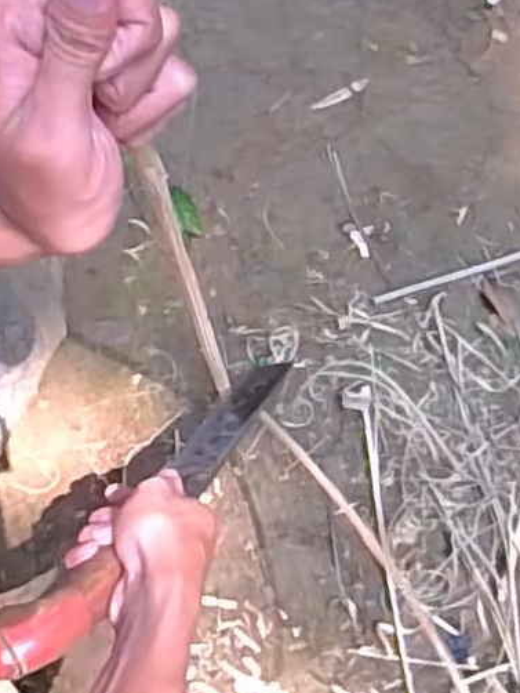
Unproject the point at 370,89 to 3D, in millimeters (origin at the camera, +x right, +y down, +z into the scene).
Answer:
(108, -252, 879)

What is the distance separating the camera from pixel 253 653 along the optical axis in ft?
2.48

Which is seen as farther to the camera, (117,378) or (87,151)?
(117,378)

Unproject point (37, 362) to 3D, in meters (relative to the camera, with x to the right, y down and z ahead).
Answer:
(-0.161, 0.011, 0.671)

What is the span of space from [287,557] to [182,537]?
0.972 feet

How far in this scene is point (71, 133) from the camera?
0.27m

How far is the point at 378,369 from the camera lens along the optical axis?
31.56 inches

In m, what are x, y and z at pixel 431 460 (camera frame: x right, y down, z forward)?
(0.147, 0.097, 0.783)

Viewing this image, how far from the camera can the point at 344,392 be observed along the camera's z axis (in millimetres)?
786

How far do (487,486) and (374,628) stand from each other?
0.499 ft

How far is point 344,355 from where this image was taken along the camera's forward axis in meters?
0.81

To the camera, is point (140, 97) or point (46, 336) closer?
point (140, 97)

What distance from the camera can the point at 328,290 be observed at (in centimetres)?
82.5

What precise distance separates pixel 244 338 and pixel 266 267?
7.0 centimetres

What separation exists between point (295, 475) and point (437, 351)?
0.17 metres

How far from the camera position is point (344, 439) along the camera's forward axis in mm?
789

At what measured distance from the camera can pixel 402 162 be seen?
0.86m

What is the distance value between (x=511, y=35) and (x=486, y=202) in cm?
18.0

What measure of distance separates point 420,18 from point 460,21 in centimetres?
4.0

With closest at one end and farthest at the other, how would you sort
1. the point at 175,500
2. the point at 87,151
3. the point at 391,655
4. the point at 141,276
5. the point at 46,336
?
the point at 87,151
the point at 175,500
the point at 46,336
the point at 391,655
the point at 141,276

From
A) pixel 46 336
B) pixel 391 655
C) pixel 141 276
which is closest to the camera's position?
pixel 46 336

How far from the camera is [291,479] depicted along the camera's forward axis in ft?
2.57

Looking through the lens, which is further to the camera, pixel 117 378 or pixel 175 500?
pixel 117 378
